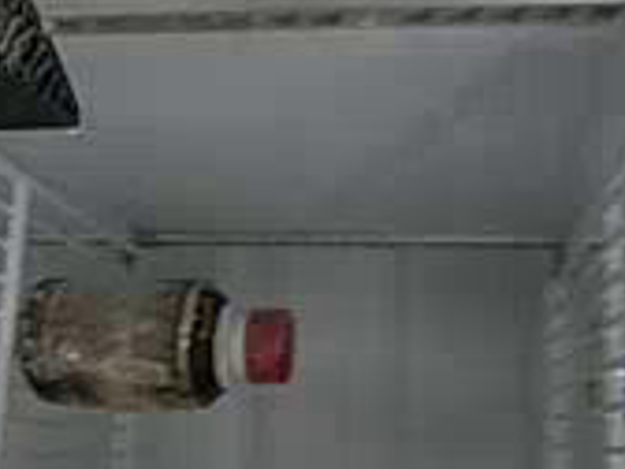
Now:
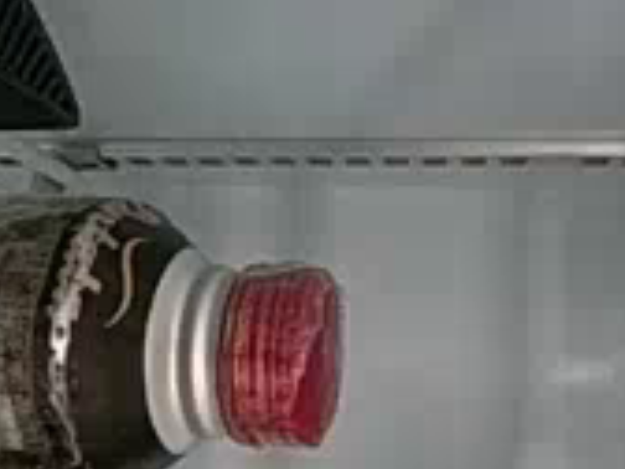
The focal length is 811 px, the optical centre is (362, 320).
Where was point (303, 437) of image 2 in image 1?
[280, 380]
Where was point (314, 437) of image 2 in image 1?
[285, 380]
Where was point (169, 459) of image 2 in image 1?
[221, 391]
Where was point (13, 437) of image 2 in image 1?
[162, 379]
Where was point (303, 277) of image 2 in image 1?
[281, 312]
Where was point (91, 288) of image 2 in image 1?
[196, 319]
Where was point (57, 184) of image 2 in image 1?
[132, 256]
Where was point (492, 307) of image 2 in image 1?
[385, 325]
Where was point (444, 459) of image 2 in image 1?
[358, 413]
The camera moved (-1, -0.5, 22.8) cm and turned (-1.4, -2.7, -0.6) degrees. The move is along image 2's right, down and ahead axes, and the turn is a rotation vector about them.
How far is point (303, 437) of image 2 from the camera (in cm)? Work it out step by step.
In image 1: (280, 380)
Lens distortion: small
Without the rotation = (280, 380) rotated by (1.4, 2.7, 0.6) degrees = (318, 359)
Shift in y = 359 − 437 = -78 px
Pixels from centre = 359 − 320 = 39 px
Depth = (focal length × move down − pixels from centre × move ahead) / shift = (811 × (-0.5) − 39 × 22.8) / (-78) = (-405.5 − 889.2) / (-78) = -1294.7 / (-78) = 16.6 cm
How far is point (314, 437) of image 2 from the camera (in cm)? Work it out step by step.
In image 1: (285, 380)
Lens distortion: small
Without the rotation = (285, 380) rotated by (1.4, 2.7, 0.6) degrees = (323, 359)
Shift in y = 359 − 437 = -78 px
Pixels from centre = 359 − 320 = 39 px
Depth = (focal length × move down − pixels from centre × move ahead) / shift = (811 × (-0.5) − 39 × 22.8) / (-78) = (-405.5 − 889.2) / (-78) = -1294.7 / (-78) = 16.6 cm
